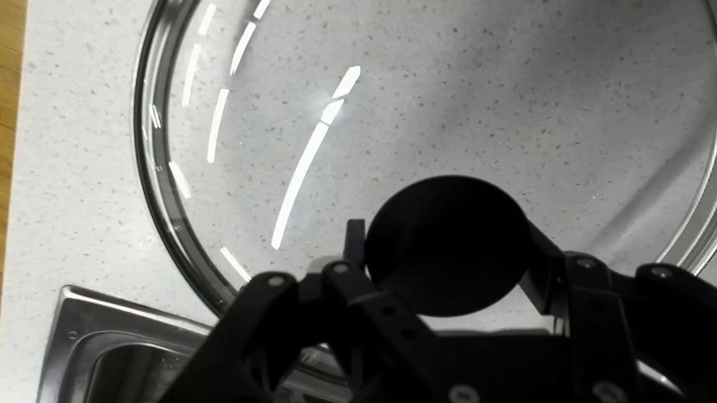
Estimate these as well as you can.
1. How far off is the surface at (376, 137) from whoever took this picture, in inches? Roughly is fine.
I'd estimate 10 inches.
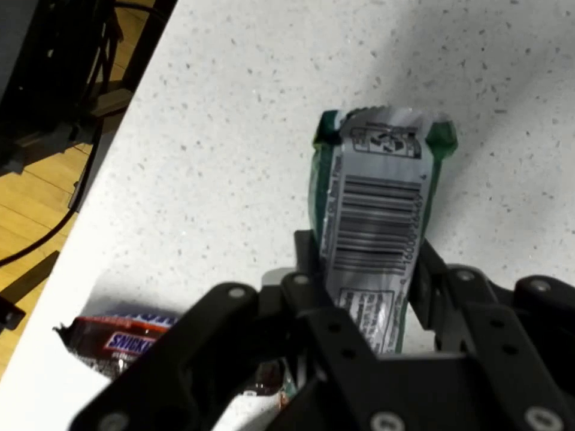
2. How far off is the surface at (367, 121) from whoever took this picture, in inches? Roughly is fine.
I'd estimate 6 inches.
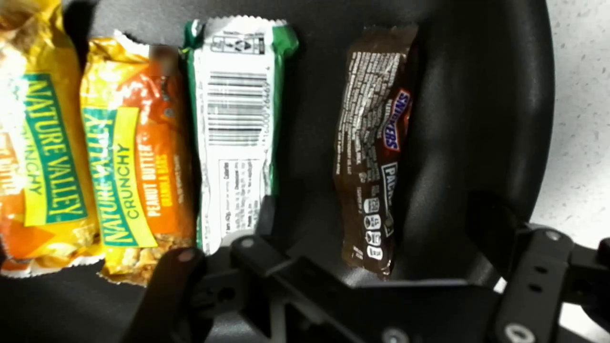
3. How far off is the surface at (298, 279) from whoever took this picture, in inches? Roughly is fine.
I'd estimate 4 inches.
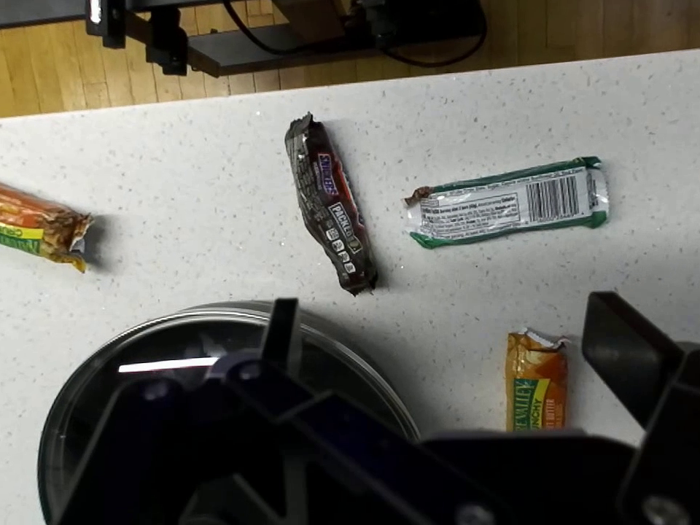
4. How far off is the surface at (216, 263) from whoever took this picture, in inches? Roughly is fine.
I'd estimate 16 inches.
